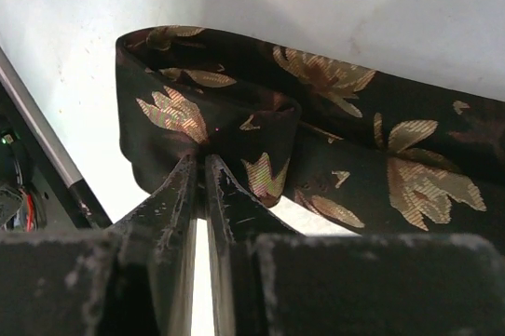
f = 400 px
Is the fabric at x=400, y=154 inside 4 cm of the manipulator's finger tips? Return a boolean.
False
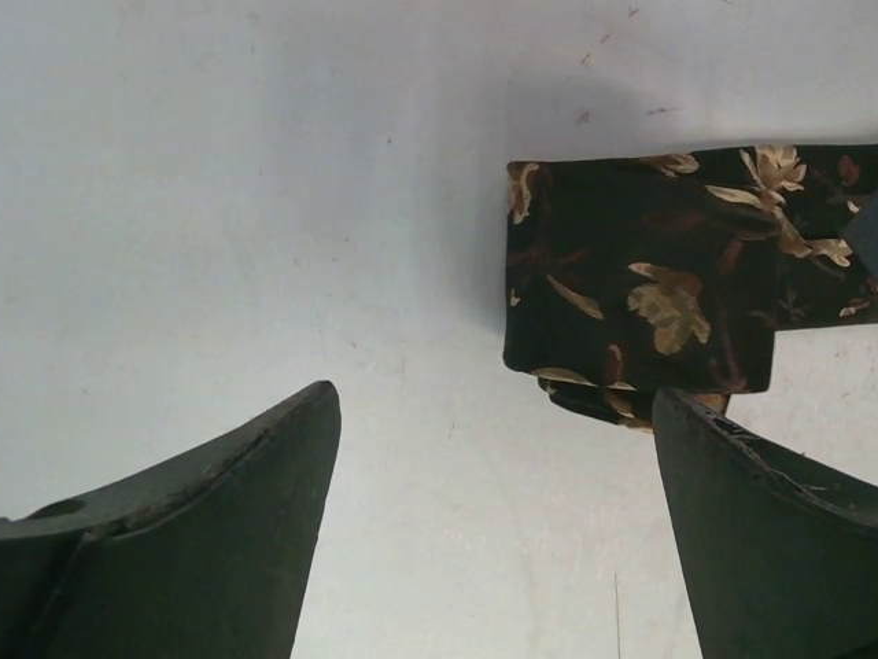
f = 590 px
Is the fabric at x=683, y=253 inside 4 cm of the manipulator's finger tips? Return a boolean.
False
